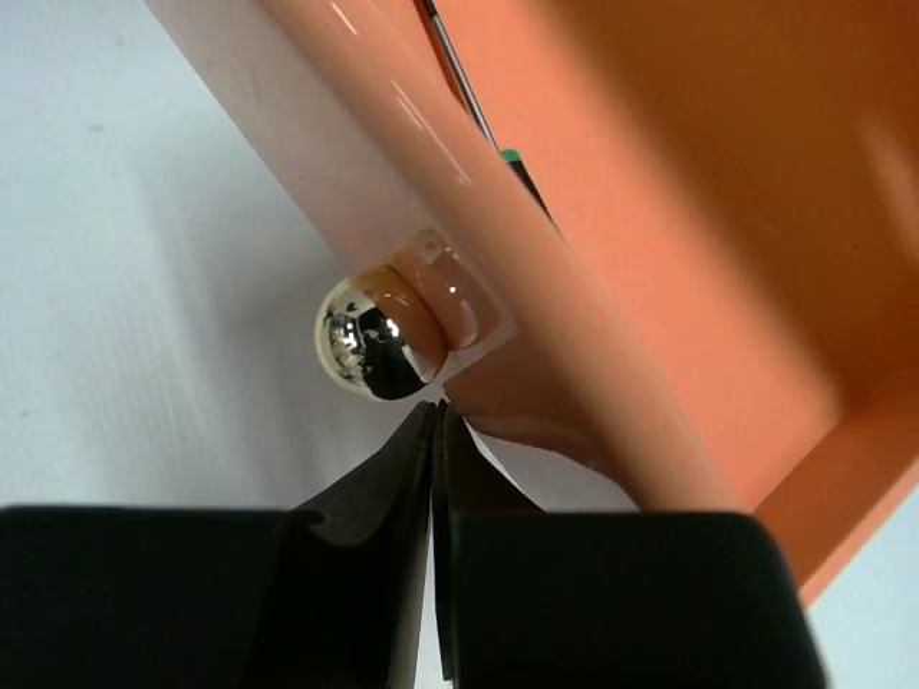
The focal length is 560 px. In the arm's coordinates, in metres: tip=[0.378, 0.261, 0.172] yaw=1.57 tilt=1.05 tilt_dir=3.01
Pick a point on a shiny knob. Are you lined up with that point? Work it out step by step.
Shiny knob: at (381, 343)
Going straight down, the gripper lands at: (436, 415)
Gap right in the picture ~ -0.019 m
Gap up in the picture ~ 0.012 m
Picture right, in the arm's axes = (cos(yaw), sin(yaw)) = (cos(1.57), sin(1.57)) = (0.001, 1.000)
Picture up, in the arm's axes = (-sin(yaw), cos(yaw)) = (-1.000, 0.001)
Move = gap right * picture right + gap up * picture up = -0.019 * (0.001, 1.000) + 0.012 * (-1.000, 0.001) = (-0.012, -0.019) m
Target = tip + move = (0.378, 0.261) + (-0.012, -0.019) = (0.366, 0.242) m
Distance to move = sqrt((-0.012)**2 + (-0.019)**2) = 0.022 m
Lined up (within 0.02 m)? 0.022 >= 0.02, so no
